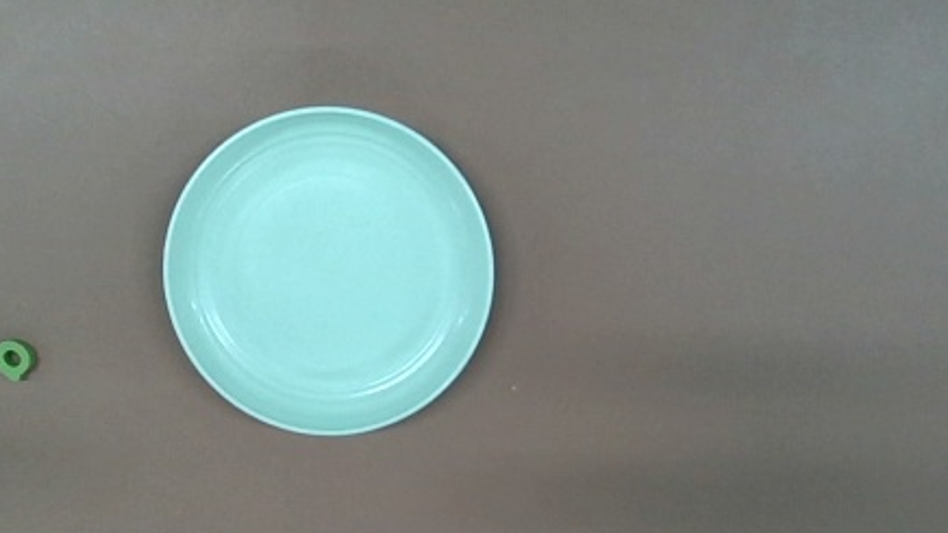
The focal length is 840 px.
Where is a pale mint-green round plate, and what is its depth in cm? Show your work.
Position in the image: (327, 244)
Endpoints: (164, 270), (492, 270)
Size in the image = 492 - 164 = 328 px
True size ≈ 19.7 cm
Distance from the camera = focal length · true size / size in the image = 840 · 19.7 / 328 = 50.5 cm
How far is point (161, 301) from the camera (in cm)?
53.8
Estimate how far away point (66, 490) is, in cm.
57.4
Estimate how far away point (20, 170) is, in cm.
52.2
